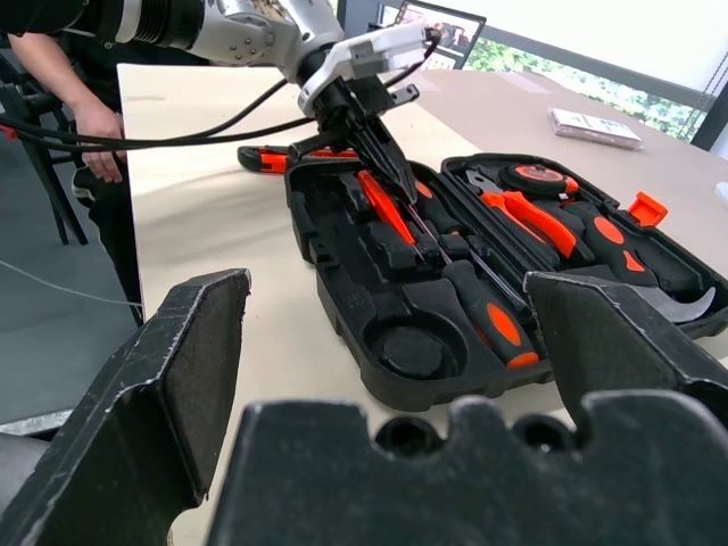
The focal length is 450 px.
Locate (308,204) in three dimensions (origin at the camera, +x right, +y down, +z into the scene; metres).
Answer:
(-0.040, -0.054, 0.367)

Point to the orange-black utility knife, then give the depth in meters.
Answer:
(265, 159), 0.411 meters

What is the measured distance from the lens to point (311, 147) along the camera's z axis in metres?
0.37

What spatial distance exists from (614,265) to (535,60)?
0.82m

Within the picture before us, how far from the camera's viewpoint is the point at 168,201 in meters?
0.37

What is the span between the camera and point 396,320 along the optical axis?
0.891 ft

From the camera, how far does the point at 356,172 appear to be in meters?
0.39

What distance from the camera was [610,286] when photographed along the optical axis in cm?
7.5

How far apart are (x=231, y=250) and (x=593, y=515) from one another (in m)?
0.31

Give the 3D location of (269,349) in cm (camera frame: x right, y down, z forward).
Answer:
(-5.2, 4.7, 26.3)

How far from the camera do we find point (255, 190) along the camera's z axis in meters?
0.40

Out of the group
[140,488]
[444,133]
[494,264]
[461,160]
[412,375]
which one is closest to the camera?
[140,488]

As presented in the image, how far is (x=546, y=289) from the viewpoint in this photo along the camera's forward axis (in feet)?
0.30

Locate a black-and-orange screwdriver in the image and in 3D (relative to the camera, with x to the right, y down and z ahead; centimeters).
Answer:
(488, 306), at (8.0, 2.3, 27.6)

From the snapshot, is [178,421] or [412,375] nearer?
[178,421]

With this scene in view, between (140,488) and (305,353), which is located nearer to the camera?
(140,488)

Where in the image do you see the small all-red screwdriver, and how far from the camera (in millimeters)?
[385, 207], 352 millimeters

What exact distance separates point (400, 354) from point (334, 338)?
0.05 m

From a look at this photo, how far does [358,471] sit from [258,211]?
0.35 m

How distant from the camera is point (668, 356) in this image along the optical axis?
61mm
